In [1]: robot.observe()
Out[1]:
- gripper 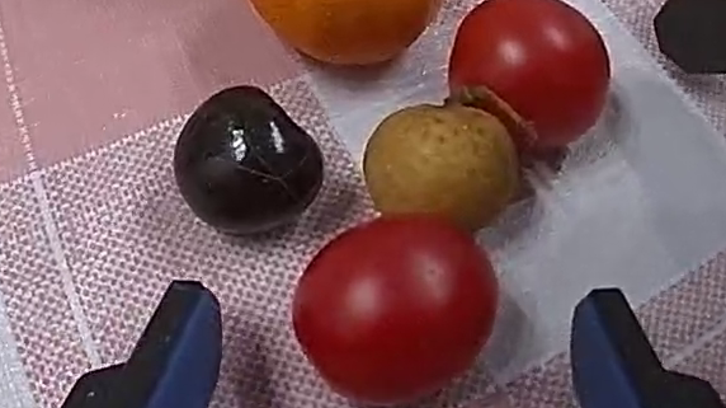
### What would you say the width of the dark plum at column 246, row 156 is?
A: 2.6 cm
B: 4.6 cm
A

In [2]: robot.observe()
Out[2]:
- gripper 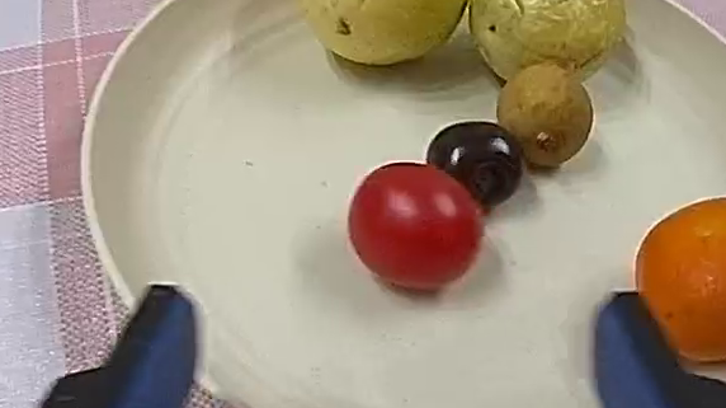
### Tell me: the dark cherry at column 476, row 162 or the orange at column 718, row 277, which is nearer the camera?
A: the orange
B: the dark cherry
A

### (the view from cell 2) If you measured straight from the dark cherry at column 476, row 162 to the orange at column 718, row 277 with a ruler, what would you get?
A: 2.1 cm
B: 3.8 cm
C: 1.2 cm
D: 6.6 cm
D

